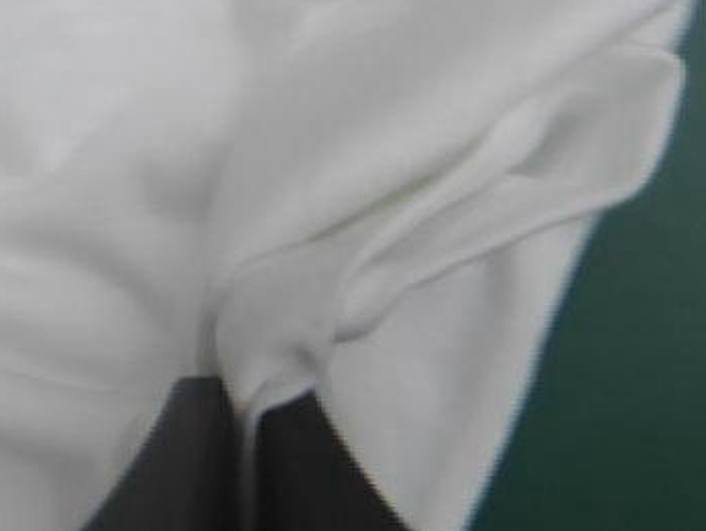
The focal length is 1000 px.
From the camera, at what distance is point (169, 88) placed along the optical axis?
0.181 meters

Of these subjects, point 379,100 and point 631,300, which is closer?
point 379,100

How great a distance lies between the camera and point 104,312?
0.190 meters

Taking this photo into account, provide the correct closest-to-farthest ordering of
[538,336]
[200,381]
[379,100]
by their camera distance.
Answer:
[200,381], [379,100], [538,336]

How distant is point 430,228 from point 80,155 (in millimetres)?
66

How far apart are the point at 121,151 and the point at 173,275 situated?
25mm

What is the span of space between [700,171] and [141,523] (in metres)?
0.134

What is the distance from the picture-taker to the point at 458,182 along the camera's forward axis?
16.6cm

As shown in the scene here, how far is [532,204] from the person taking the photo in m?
0.176

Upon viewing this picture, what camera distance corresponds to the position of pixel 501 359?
19.1 centimetres

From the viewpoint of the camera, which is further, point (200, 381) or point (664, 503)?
point (664, 503)

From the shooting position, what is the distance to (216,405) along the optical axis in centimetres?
10.9

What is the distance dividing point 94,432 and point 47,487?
0.058 ft

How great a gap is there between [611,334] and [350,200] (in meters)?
0.063

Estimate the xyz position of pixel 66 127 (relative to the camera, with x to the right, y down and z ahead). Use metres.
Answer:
(-0.053, -0.026, 0.182)

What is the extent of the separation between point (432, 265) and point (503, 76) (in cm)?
3.3

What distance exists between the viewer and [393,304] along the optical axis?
0.576 feet

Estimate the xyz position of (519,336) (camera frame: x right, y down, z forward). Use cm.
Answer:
(3.0, 1.3, 19.0)

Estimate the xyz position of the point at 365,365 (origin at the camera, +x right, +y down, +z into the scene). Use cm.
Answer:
(0.2, 1.8, 18.8)

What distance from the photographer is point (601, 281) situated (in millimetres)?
193

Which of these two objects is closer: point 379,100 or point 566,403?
point 379,100

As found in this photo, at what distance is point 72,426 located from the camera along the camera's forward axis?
0.195 m

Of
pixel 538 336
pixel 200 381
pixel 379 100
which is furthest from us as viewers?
pixel 538 336
